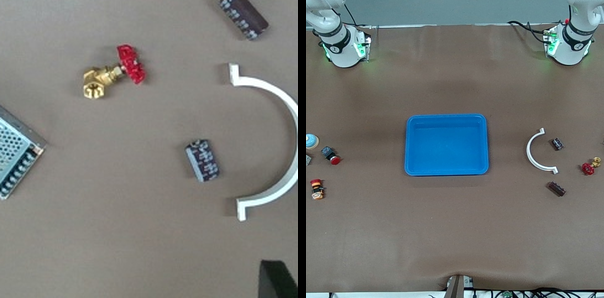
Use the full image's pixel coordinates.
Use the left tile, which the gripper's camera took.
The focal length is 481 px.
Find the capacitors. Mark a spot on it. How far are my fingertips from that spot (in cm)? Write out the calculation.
Where the fingertips would meet: at (117, 286), depth ~ 16.4 cm
Capacitors: at (203, 161), depth ~ 59.2 cm
Ahead = object depth - fingertip depth = 59.2 - 16.4 = 42.8 cm
Right of the fingertips ~ 7.9 cm
Down from the fingertips ~ 0.7 cm
Straight-line distance = sqrt(ahead**2 + right**2 + down**2) = sqrt(42.8**2 + 7.9**2 + 0.7**2) = 43.5 cm
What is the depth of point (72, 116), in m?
0.613
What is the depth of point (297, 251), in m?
0.634
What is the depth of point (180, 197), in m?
0.626
